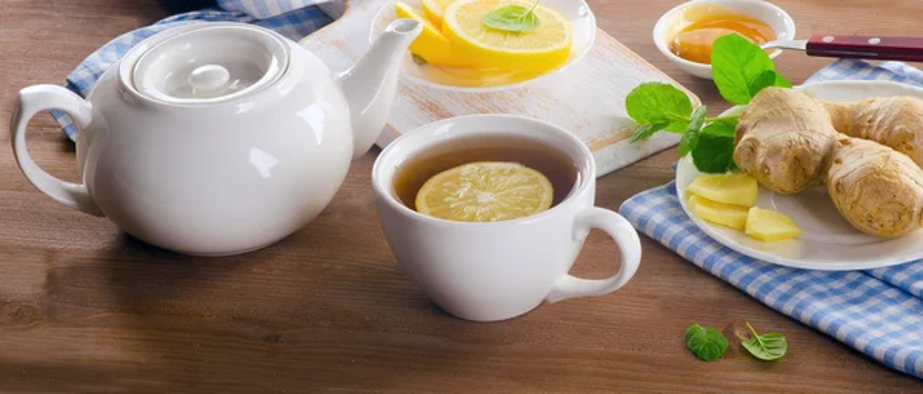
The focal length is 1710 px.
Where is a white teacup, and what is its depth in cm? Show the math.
Pixel: (499, 245)
Edge pixels: (379, 205), (637, 260)
Apparent span = √((637 - 379)² + (260 - 205)²) = 264 px
Actual span ≈ 11.9 cm
Depth = focal length × actual span / apparent span = 1710 × 11.9 / 264 = 77.1 cm
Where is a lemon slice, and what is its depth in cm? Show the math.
Pixel: (485, 193)
Edge pixels: (417, 197), (553, 188)
Apparent span = √((553 - 417)² + (197 - 188)²) = 136 px
Actual span ≈ 6.2 cm
Depth = focal length × actual span / apparent span = 1710 × 6.2 / 136 = 78.0 cm
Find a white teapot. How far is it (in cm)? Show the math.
Pixel: (219, 134)
Edge pixels: (25, 171), (391, 100)
Apparent span = √((391 - 25)² + (171 - 100)²) = 373 px
Actual span ≈ 17.8 cm
Depth = focal length × actual span / apparent span = 1710 × 17.8 / 373 = 81.6 cm
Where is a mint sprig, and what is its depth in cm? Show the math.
Pixel: (693, 122)
Edge pixels: (633, 142), (769, 59)
Apparent span = √((769 - 633)² + (142 - 59)²) = 159 px
Actual span ≈ 8.5 cm
Depth = focal length × actual span / apparent span = 1710 × 8.5 / 159 = 91.4 cm
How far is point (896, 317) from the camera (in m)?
0.80
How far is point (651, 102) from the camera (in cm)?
92.5
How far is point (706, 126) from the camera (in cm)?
88.9
